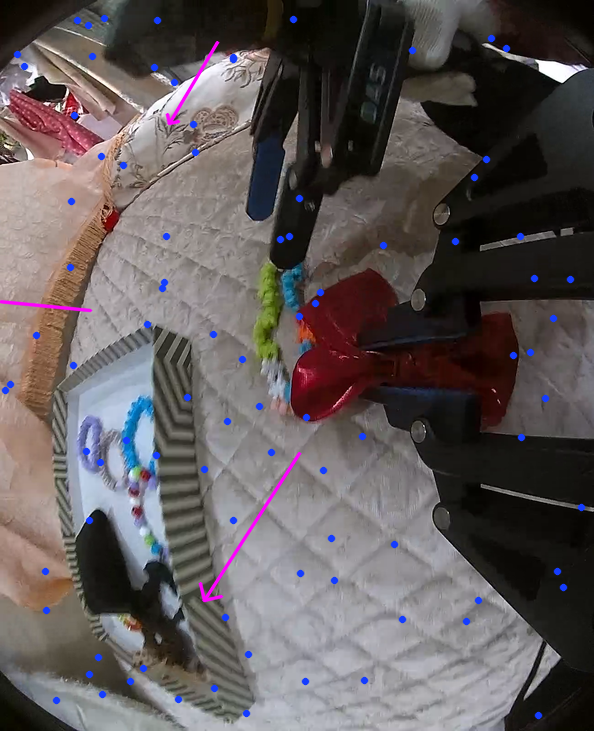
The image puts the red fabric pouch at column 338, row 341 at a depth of 0.12 m.
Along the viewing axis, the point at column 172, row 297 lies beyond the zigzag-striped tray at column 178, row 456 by 0.07 m.
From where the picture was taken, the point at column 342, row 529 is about 0.12 m away.
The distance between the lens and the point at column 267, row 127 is 0.12 m.
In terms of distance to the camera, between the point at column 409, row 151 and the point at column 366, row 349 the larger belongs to the point at column 409, row 151.
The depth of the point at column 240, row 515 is 0.15 m.
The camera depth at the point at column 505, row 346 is 0.09 m.
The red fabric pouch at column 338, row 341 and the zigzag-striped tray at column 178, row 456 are 0.12 m apart.
